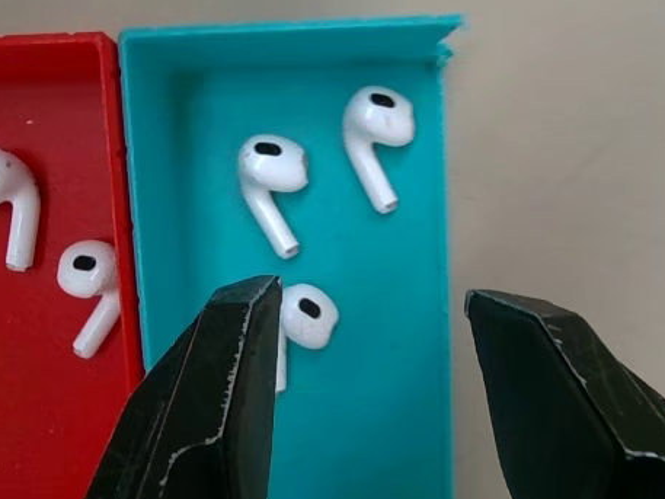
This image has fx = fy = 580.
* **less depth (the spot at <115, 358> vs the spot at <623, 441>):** The spot at <623, 441>.
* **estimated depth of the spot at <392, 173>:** 15.4 centimetres.
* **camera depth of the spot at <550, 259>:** 15.2 centimetres.
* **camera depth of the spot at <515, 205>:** 15.2 centimetres.
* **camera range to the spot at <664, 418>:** 6.3 centimetres.
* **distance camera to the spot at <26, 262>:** 15.5 centimetres.
